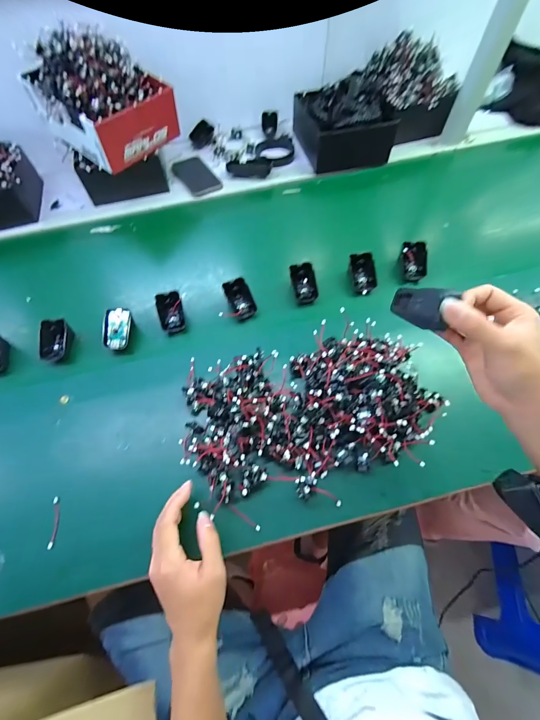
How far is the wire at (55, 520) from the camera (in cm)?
39.4
